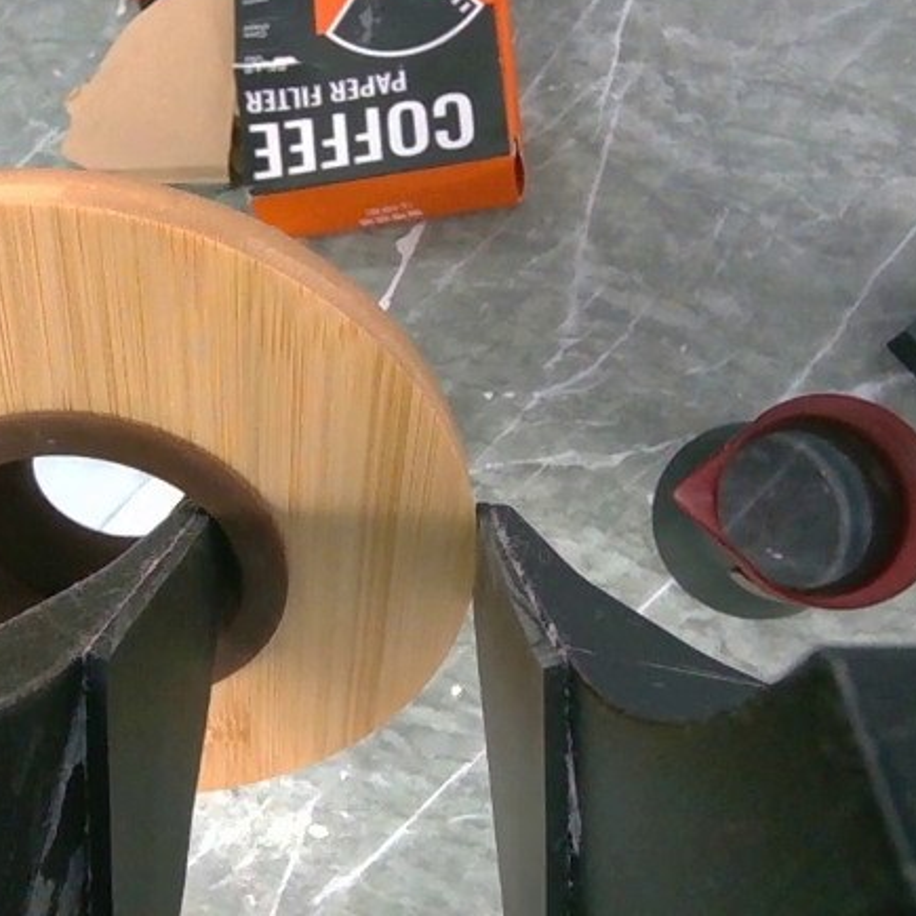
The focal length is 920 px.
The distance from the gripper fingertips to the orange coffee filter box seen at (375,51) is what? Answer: About 350 millimetres
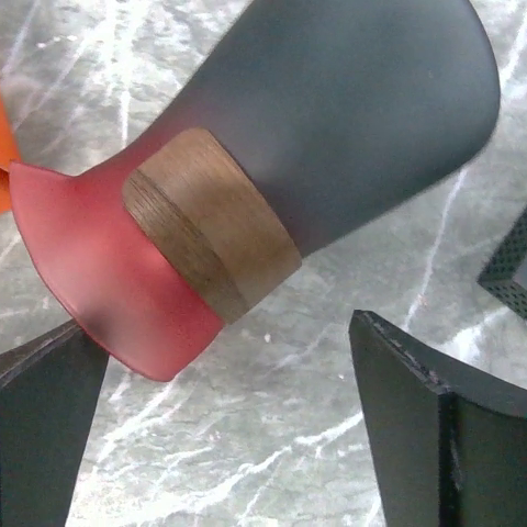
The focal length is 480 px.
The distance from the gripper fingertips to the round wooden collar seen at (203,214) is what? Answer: About 42 millimetres
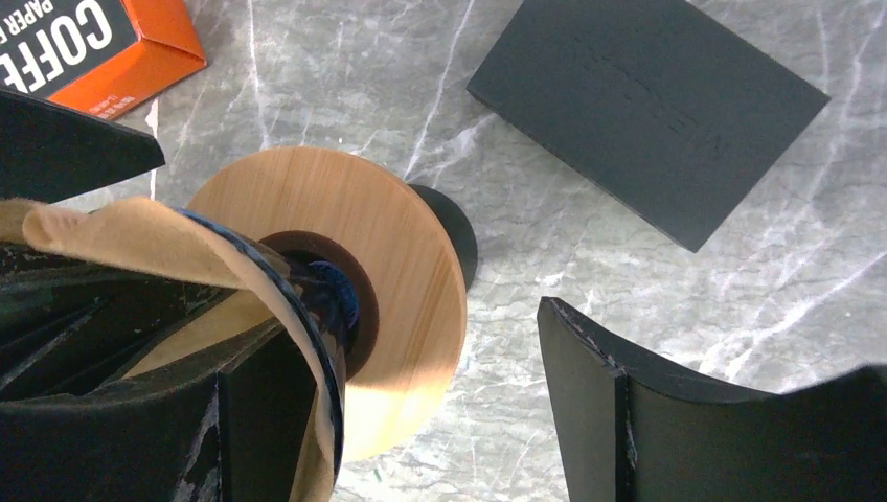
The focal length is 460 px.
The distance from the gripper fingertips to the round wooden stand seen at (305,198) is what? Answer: About 60 millimetres
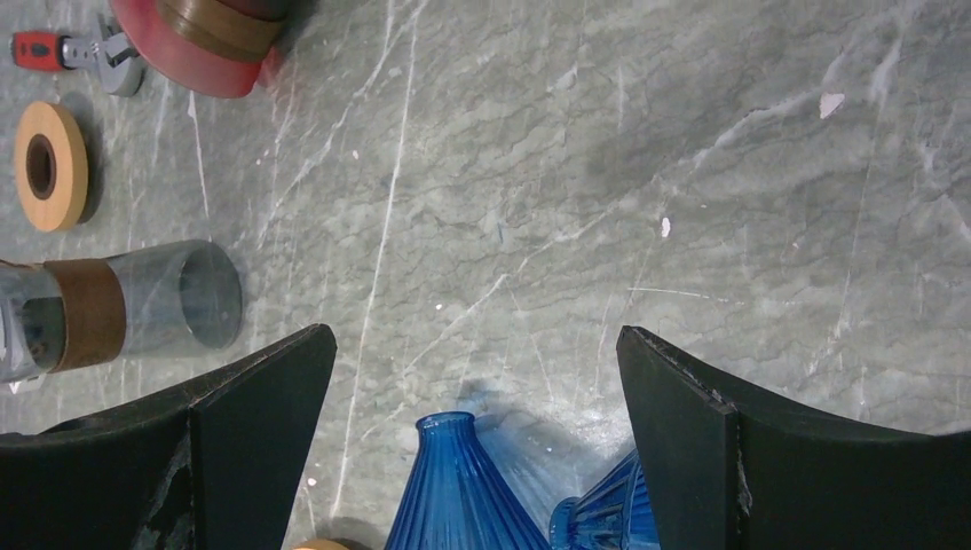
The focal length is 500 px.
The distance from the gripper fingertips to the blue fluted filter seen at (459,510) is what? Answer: About 117 millimetres
